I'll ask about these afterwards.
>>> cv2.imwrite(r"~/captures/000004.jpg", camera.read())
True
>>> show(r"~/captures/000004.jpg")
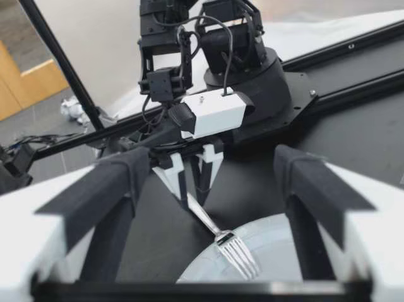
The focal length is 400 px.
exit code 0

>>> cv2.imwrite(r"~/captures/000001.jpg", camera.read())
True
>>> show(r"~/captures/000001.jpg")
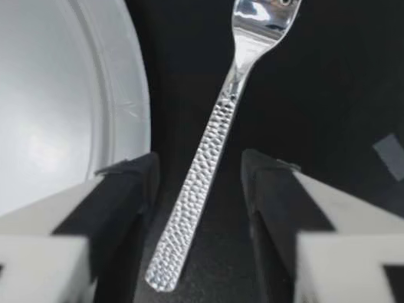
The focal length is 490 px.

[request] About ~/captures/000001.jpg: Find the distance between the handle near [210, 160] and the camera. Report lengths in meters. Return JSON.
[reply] {"value_m": 0.224}
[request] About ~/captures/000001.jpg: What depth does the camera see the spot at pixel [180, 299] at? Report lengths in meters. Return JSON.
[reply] {"value_m": 0.240}
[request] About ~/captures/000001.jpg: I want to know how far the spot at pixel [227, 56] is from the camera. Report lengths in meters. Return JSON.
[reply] {"value_m": 0.215}
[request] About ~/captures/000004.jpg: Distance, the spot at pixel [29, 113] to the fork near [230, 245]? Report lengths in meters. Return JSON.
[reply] {"value_m": 3.328}
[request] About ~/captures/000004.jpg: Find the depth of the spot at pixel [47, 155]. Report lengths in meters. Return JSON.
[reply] {"value_m": 0.862}
